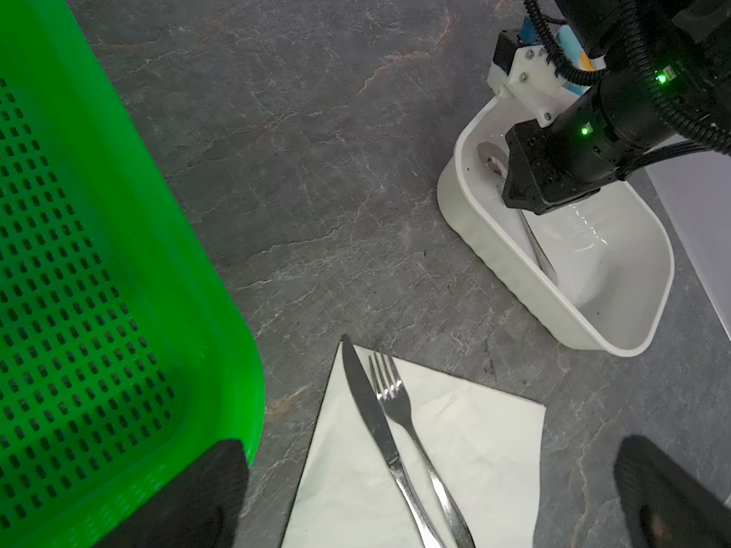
1. Bucketing x into two bins where bin 0 is the right half, which does the part of the white tray at <605, 243> fall in, column 0 or column 1?
Column 0
2. Suppose the planner flips the frame vertically. Which side, right or left, holds the green perforated basket at <69, 367>?
Left
3. Which image direction, right or left, takes a centred tool away from the white tray at <605, 243>?
Left
4. If this photo were rotated a quarter turn anticlockwise, which part would the green perforated basket at <69, 367> end up in, bottom or top?
Bottom
